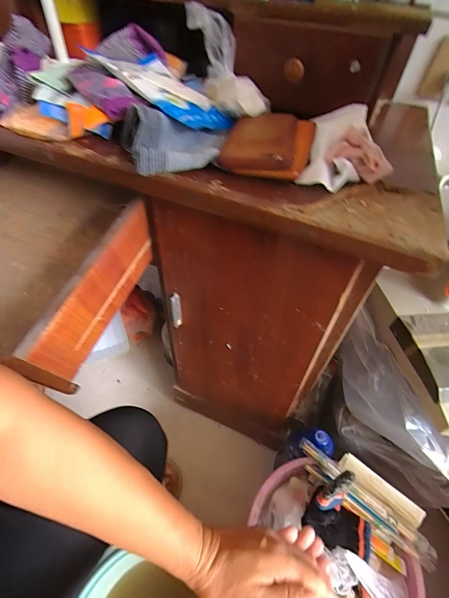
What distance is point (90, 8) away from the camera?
47.1cm

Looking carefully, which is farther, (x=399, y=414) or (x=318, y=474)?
(x=318, y=474)

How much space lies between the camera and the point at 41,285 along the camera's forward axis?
0.446 m

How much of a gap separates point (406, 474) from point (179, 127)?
0.692 m

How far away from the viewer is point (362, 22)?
33.9 centimetres

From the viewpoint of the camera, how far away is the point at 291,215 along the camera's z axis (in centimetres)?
27.6

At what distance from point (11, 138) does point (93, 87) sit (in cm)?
12.7

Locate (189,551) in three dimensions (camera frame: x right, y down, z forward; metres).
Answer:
(-0.029, 0.209, 0.244)

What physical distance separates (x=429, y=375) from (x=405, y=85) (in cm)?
52.5

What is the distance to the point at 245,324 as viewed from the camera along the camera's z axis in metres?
0.470

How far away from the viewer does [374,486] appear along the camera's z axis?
1.625ft

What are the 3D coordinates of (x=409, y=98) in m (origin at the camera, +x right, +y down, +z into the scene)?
(0.349, -0.378, 0.555)

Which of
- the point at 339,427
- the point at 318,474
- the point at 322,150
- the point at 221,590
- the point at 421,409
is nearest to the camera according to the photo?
the point at 221,590

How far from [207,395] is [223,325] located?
0.311 m

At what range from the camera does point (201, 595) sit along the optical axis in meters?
0.236

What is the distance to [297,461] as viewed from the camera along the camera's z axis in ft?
1.793

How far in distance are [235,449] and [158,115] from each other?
0.759 meters

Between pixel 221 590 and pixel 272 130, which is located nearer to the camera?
pixel 221 590

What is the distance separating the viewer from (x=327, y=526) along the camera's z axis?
44.3 cm

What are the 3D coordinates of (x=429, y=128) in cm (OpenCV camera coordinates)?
(38.4, -32.0, 55.3)

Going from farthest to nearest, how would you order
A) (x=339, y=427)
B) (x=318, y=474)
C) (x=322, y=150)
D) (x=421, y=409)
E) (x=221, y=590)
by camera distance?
1. (x=339, y=427)
2. (x=318, y=474)
3. (x=421, y=409)
4. (x=322, y=150)
5. (x=221, y=590)

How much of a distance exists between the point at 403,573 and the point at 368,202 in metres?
0.554

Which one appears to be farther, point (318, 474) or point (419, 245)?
point (318, 474)
